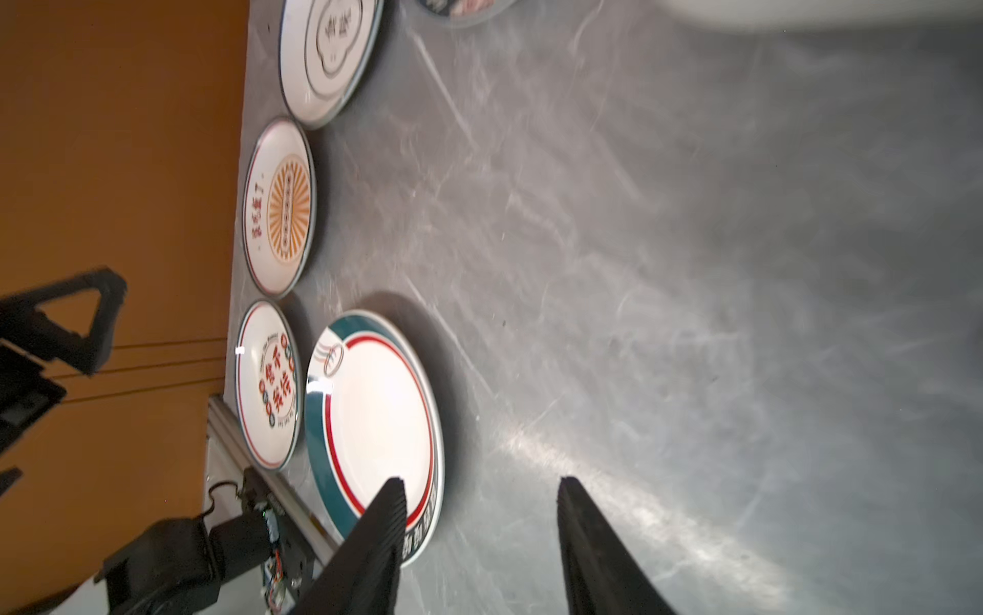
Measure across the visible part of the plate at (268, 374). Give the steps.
Physical size ≈ 19.6 cm
Opposite edges: (255, 303), (280, 468)
Apparent size = √((280 - 255)² + (468 - 303)²) = 167 px
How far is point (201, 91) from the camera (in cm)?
54.4
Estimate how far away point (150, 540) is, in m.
0.363
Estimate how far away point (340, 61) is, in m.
0.351
